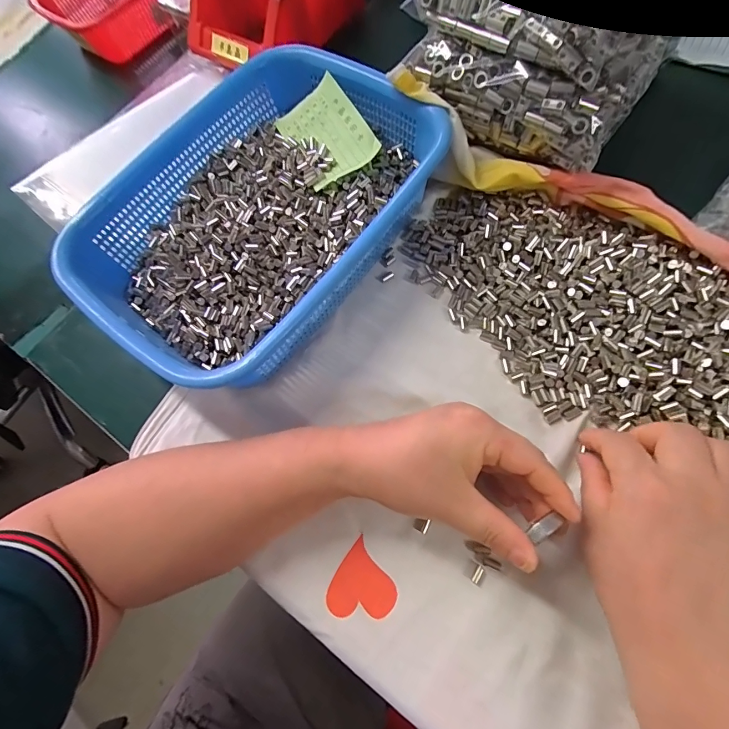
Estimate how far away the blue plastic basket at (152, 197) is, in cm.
33.2
